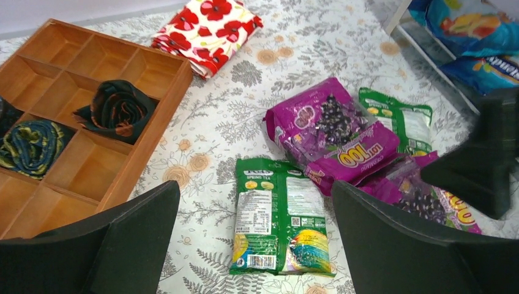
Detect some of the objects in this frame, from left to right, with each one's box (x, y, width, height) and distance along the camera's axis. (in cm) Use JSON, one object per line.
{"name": "wooden compartment tray", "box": [0, 19, 192, 220], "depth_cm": 41.5}
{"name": "dark rolled cloth", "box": [0, 119, 73, 60], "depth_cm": 33.7}
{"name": "dark rolled cloth", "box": [0, 96, 23, 42], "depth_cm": 34.7}
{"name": "dark rolled cloth", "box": [73, 80, 82, 64], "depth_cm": 39.7}
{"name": "red floral folded cloth", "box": [152, 0, 111, 78], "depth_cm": 48.4}
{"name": "green snack bag", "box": [230, 158, 105, 118], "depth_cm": 34.5}
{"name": "purple candy bag", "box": [264, 78, 135, 117], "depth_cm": 38.4}
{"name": "green snack bag", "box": [359, 88, 74, 68], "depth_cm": 42.9}
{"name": "blue snack bag", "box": [409, 0, 110, 57], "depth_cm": 44.3}
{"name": "blue snack bag", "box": [439, 56, 80, 39], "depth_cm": 44.8}

